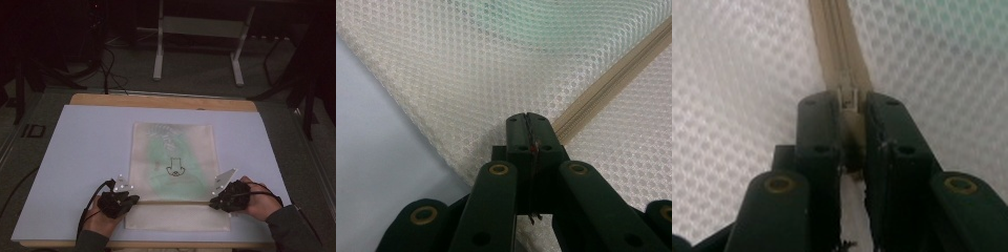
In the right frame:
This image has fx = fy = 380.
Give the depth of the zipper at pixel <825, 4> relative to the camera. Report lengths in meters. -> 0.126 m
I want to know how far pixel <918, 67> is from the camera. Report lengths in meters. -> 0.131 m
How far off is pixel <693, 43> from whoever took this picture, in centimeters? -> 12.8 cm
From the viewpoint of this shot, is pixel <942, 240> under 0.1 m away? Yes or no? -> Yes
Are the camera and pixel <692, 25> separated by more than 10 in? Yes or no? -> No
